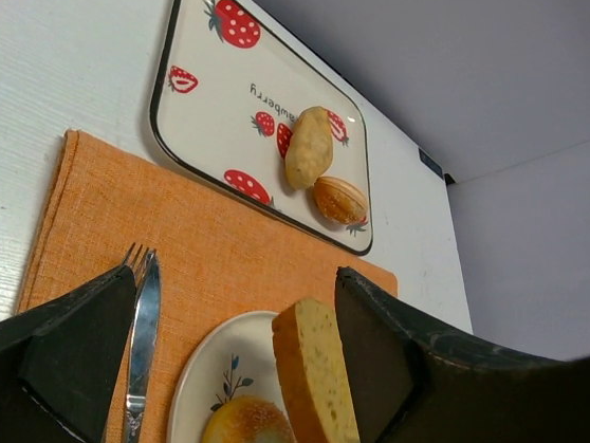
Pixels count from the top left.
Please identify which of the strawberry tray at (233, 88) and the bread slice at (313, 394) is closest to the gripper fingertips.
the bread slice

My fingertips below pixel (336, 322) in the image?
no

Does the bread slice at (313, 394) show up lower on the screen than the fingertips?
yes

